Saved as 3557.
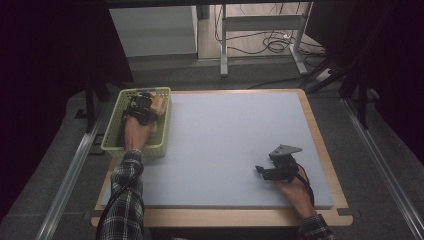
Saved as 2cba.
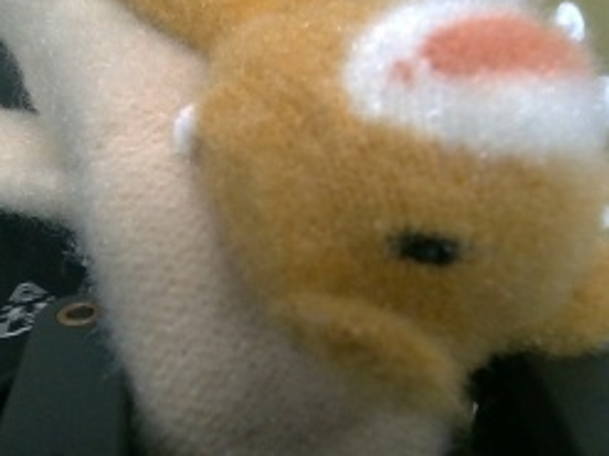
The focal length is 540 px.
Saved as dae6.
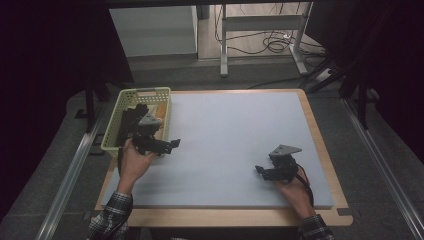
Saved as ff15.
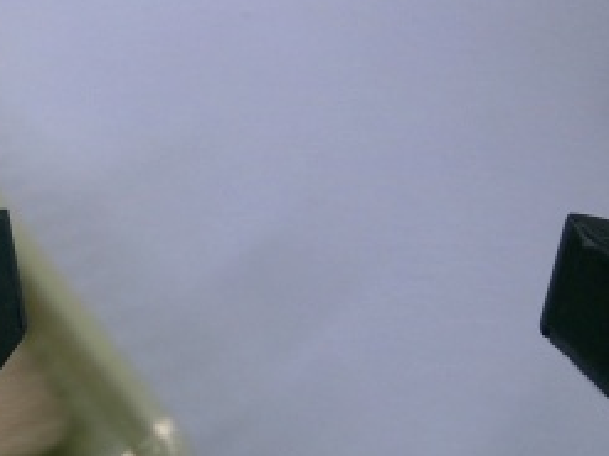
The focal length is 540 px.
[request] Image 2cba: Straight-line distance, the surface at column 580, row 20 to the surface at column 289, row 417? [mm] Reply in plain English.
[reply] Looks like 83 millimeters.
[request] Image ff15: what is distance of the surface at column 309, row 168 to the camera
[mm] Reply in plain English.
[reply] Somewhere near 270 millimeters.
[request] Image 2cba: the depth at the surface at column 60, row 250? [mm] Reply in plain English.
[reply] It's roughly 132 millimeters from the lens.
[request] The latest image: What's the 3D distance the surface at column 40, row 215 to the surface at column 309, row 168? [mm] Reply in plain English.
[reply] Close to 130 millimeters.
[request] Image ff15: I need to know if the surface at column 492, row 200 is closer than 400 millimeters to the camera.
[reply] Yep
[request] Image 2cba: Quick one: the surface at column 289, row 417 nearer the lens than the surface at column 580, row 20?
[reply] Yep
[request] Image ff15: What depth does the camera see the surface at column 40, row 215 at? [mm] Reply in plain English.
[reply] 234 millimeters.
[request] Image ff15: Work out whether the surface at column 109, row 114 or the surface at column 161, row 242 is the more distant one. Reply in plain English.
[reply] I'd go with the surface at column 109, row 114.
